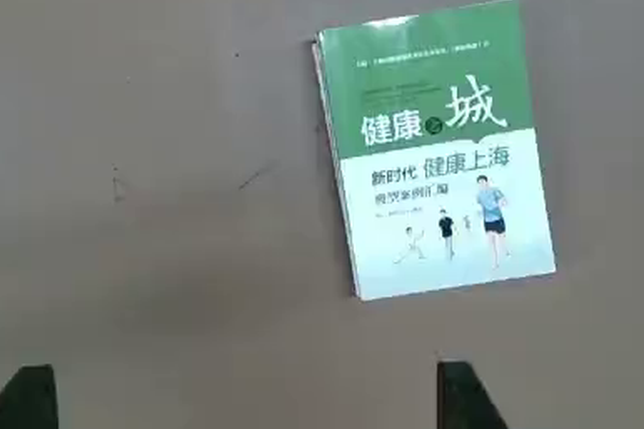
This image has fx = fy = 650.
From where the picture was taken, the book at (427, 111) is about 56 cm away.
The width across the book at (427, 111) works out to 17 cm.
